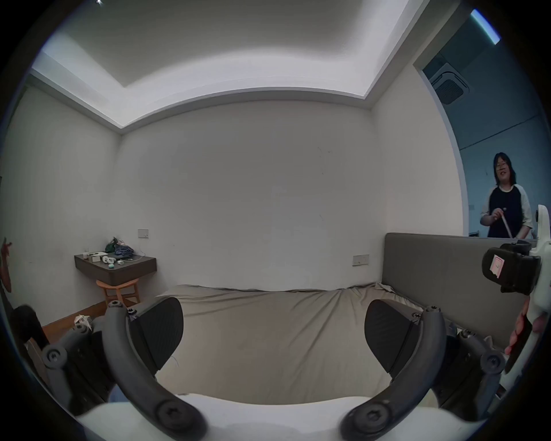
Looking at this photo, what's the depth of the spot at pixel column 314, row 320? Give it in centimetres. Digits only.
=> 86
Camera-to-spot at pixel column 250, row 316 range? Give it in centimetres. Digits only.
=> 91
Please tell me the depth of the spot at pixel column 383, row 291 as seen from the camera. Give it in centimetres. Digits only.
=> 113
